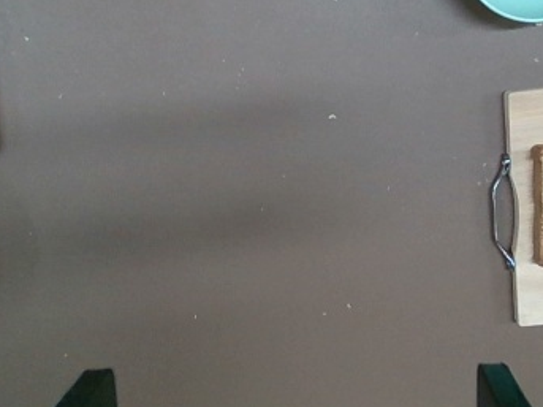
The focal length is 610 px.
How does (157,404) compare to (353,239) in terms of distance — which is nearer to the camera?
(353,239)

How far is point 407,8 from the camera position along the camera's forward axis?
53.3cm

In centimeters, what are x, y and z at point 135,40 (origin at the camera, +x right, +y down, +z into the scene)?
(-12.5, -15.1, 57.0)

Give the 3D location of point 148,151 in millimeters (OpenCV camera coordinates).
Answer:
(-117, -51, 600)

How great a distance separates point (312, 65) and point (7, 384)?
1.535 ft

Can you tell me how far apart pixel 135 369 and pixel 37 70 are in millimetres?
318

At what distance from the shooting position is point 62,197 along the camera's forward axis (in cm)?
62.5

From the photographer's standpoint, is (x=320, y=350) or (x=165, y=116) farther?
(x=320, y=350)

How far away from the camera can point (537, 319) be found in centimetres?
59.9

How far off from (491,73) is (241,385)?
0.406 metres

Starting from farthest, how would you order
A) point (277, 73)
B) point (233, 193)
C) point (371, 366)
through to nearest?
point (371, 366) → point (233, 193) → point (277, 73)

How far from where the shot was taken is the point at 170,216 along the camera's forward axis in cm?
61.7

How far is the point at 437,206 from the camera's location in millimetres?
584

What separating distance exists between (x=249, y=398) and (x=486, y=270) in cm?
28.2

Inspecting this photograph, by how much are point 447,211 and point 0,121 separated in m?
0.437

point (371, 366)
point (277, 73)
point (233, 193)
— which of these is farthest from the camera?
point (371, 366)

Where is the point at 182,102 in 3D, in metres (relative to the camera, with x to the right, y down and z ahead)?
(-0.082, -0.096, 0.582)

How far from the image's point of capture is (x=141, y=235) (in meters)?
0.626

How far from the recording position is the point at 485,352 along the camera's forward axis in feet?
2.045

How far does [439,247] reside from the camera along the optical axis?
59.6 cm

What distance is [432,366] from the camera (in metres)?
0.634

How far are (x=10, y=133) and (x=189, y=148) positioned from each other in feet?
0.567
